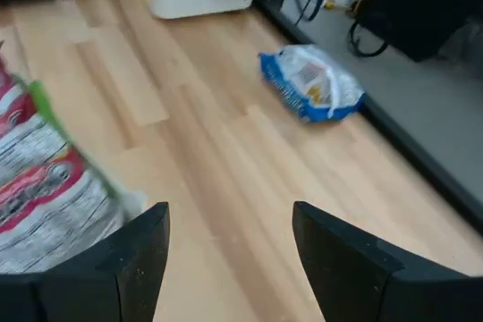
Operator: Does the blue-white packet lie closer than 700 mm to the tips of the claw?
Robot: Yes.
